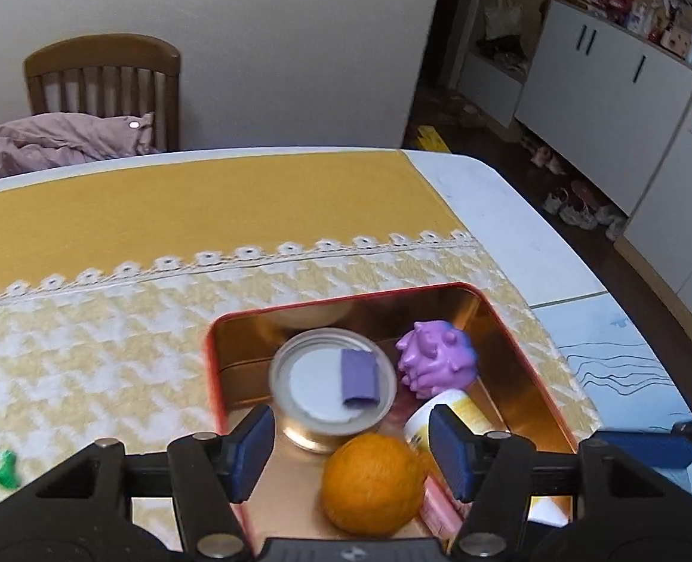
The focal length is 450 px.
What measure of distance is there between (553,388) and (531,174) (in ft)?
7.397

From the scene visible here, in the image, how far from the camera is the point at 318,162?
50.9 centimetres

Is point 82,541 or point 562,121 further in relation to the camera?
point 562,121

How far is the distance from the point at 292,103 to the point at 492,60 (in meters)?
2.035

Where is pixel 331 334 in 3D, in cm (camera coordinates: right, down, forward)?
(-1.0, 3.5, 29.0)

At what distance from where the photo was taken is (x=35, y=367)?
0.872 feet

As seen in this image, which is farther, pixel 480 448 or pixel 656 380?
pixel 656 380

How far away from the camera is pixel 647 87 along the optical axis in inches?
61.22

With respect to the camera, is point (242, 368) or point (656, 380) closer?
point (242, 368)

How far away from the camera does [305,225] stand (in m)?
0.419

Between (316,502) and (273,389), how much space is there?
0.237 feet

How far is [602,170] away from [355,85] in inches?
56.86

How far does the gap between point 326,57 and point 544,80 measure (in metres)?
1.645

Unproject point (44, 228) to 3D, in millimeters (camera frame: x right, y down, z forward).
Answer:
(-298, -57, 368)

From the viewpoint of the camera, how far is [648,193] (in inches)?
66.45

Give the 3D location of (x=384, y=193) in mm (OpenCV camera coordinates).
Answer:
(42, -96, 482)

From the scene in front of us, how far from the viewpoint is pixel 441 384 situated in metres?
0.263

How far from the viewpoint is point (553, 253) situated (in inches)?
18.36

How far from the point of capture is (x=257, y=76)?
42.97 inches

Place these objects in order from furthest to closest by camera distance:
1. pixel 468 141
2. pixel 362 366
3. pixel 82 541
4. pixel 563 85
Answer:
pixel 468 141 > pixel 563 85 > pixel 362 366 > pixel 82 541

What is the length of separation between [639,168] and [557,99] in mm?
639

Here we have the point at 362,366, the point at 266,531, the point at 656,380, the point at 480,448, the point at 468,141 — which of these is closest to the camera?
the point at 480,448

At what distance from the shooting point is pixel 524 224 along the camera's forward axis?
0.498 meters
